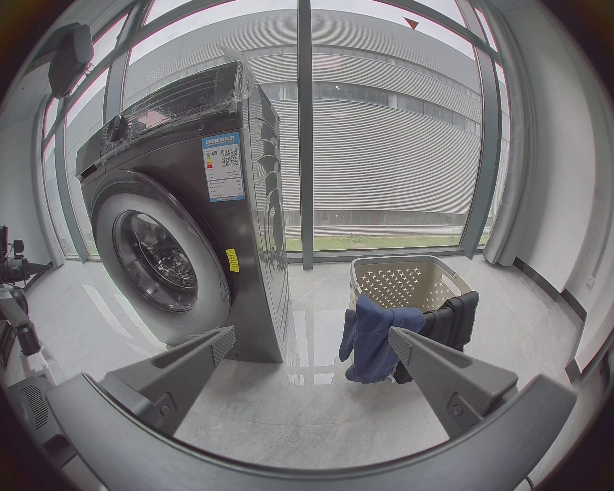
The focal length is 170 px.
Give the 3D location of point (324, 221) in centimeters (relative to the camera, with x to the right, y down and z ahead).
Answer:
(11.4, -16.4, 112.3)

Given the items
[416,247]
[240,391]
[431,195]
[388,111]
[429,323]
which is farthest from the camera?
[416,247]

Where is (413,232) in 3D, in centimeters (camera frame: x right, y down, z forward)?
(84.5, -10.0, 118.9)

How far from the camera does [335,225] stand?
45.00 inches

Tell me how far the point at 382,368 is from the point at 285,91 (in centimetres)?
126.5

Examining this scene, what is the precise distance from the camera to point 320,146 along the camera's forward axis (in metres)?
0.902

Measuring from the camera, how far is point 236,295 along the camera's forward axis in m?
0.360

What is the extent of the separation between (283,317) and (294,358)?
0.553 feet

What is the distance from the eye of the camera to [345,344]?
16.95 inches

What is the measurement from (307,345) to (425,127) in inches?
57.10

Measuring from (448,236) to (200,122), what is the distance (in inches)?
69.26

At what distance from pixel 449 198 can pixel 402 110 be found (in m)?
0.765

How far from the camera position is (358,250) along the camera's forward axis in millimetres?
1215

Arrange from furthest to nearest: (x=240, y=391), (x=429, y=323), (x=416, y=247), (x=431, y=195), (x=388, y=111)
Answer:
1. (x=416, y=247)
2. (x=431, y=195)
3. (x=388, y=111)
4. (x=240, y=391)
5. (x=429, y=323)

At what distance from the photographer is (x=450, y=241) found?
4.082 feet

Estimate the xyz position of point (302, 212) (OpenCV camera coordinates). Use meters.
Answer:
(-0.029, -0.181, 0.920)

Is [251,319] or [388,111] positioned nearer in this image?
[251,319]

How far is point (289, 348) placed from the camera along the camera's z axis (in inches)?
23.82

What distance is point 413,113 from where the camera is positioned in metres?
0.786

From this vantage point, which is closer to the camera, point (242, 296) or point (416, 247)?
point (242, 296)

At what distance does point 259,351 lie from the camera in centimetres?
48.5

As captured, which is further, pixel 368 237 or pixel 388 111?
pixel 368 237

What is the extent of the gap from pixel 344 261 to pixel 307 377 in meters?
0.809
